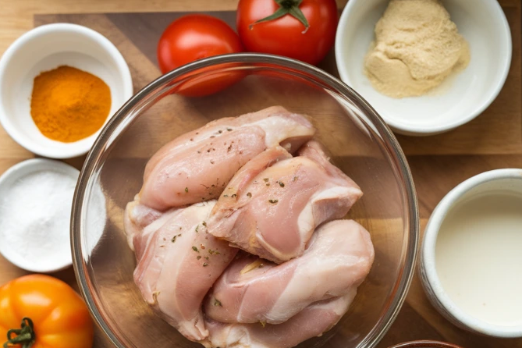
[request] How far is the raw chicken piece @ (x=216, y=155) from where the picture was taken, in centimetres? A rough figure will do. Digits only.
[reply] 58
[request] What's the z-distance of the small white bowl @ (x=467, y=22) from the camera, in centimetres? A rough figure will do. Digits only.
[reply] 68
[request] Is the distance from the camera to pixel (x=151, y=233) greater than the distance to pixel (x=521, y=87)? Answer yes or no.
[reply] No
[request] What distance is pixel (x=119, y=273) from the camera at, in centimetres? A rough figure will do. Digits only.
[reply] 63
